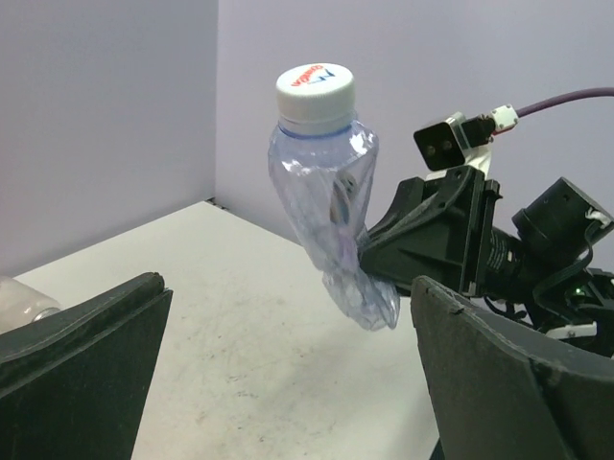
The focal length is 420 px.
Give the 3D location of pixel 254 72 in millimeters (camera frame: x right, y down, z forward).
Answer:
(-112, -336, 885)

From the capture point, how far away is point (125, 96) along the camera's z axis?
0.769 m

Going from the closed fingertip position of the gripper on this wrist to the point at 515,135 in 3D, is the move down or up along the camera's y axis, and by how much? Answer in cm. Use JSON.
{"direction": "up", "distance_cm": 16.7}

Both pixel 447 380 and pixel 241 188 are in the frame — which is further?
pixel 241 188

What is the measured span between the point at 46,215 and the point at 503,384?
817 mm

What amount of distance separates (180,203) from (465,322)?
3.131 ft

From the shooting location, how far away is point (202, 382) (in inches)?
22.14

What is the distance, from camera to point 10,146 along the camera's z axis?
0.635 metres

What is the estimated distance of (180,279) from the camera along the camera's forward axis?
755 mm

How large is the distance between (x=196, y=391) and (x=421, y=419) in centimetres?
30.6

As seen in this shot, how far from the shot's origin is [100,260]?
0.775 m

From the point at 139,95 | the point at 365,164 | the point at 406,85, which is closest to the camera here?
the point at 365,164

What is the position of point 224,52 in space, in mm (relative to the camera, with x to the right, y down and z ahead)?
(-180, -389, 908)

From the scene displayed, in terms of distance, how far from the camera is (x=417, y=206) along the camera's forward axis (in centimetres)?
30.1

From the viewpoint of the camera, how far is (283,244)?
0.901 m

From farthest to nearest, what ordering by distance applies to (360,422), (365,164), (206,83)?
(206,83) > (360,422) > (365,164)

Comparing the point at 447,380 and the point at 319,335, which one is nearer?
the point at 447,380

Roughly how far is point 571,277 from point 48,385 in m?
0.376

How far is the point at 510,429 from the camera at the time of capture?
76 millimetres

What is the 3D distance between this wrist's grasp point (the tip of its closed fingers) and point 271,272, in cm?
66.3

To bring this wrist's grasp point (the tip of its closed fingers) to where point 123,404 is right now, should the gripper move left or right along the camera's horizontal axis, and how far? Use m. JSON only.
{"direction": "left", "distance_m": 0.043}

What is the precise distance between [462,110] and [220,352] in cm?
54.6

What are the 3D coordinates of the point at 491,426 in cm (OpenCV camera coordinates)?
(3.8, 4.0, 8.4)

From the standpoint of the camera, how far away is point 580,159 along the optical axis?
24.43 inches

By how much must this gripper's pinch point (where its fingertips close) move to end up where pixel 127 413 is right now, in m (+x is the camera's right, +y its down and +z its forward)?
(-0.043, 0.033, -0.035)

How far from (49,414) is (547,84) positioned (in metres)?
0.713

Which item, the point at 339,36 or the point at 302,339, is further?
the point at 339,36
